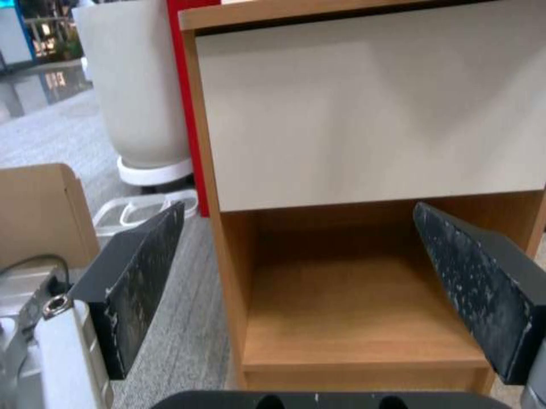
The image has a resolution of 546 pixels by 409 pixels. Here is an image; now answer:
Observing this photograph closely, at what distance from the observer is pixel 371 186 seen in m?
0.31

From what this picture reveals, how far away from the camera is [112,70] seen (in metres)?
0.81

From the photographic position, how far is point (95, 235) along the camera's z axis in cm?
76.6

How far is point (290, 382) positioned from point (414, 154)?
31.6 cm

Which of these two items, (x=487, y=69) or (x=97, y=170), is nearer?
(x=487, y=69)

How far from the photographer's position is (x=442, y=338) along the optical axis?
42.5 cm

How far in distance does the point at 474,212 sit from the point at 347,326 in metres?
0.24

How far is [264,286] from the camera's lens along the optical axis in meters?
0.53

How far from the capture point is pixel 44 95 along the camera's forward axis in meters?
2.94

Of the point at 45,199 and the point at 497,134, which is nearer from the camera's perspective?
the point at 497,134

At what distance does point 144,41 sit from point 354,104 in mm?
740

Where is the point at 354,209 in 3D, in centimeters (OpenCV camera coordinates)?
(19.0, 1.0, 64.9)

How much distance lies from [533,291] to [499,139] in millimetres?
269

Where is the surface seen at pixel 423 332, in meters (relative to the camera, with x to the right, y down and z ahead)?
(0.239, 0.153, 0.436)

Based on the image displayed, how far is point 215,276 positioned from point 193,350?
0.546ft

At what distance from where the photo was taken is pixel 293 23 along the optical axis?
25.6 cm

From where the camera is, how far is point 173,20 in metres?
0.70

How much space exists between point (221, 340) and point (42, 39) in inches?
248.85

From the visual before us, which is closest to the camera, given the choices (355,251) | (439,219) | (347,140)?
(439,219)

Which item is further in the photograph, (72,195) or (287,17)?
(72,195)

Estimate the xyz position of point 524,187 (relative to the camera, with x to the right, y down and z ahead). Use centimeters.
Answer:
(27.2, -1.3, 29.5)

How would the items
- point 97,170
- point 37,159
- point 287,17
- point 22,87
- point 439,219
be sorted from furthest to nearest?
point 22,87, point 37,159, point 97,170, point 287,17, point 439,219

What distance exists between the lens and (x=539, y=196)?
0.31m
